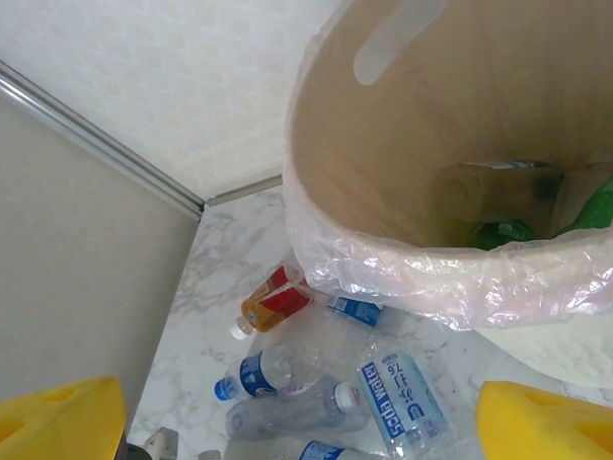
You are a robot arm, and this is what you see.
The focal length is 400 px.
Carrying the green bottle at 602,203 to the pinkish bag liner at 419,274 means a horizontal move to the left in the frame.
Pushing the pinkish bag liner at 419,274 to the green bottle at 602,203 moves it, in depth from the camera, farther
